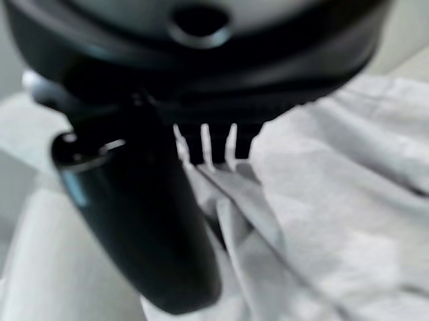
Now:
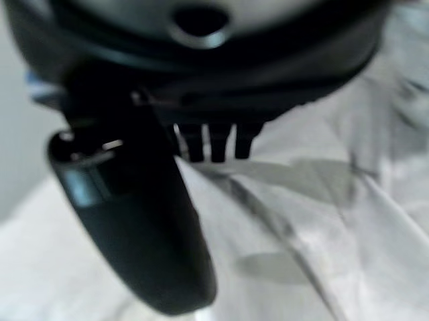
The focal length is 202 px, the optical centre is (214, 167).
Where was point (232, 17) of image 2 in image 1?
on the gripper
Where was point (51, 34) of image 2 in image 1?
on the gripper
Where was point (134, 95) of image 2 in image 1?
on the gripper
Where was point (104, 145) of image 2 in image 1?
on the gripper
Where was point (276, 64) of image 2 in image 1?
on the gripper
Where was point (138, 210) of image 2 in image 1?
on the gripper
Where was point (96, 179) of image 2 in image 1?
on the gripper
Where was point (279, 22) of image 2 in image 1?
on the gripper
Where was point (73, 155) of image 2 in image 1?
on the gripper
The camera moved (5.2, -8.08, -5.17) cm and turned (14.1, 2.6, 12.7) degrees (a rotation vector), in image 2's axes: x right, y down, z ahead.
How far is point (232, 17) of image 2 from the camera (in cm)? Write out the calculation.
In image 1: it moves with the camera, so can't triangulate
Depth by eye ~ 4.7 cm
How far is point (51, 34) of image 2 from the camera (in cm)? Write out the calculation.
In image 1: it moves with the camera, so can't triangulate
Depth by eye ~ 4.8 cm
